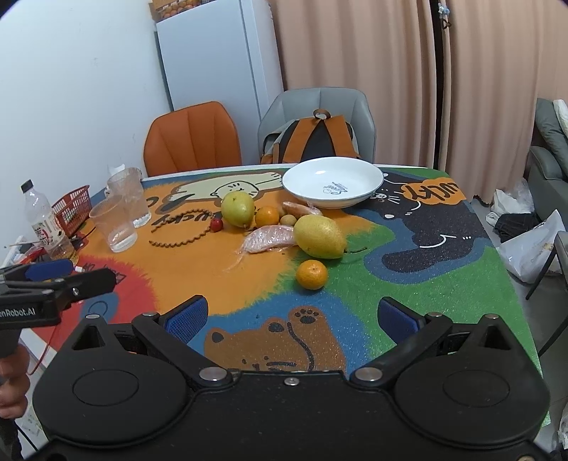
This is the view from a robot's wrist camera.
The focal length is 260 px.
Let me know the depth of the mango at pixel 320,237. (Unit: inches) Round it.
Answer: 14 inches or so.
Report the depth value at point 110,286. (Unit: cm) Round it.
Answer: 16 centimeters, roughly.
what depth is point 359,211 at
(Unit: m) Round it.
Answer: I'd say 0.47 meters.
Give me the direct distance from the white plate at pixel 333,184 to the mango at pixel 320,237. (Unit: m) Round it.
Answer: Estimated: 0.23 meters.
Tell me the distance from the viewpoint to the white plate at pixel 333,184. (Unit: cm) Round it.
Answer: Its depth is about 55 centimeters.
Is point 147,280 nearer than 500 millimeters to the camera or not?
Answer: yes
